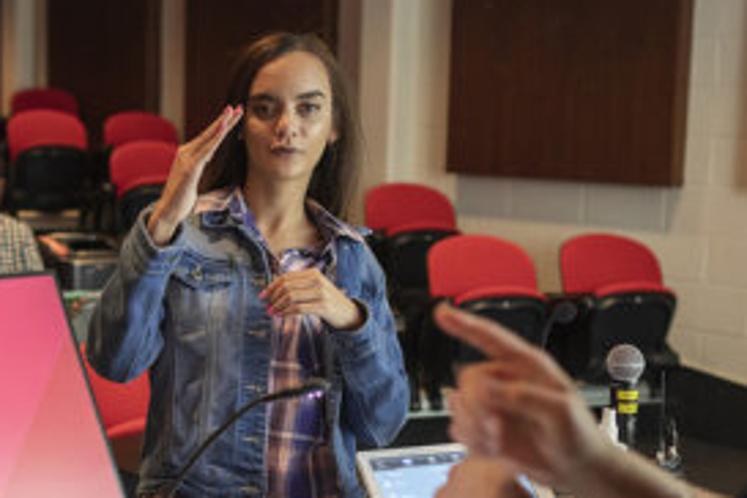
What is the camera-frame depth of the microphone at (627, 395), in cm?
188.0
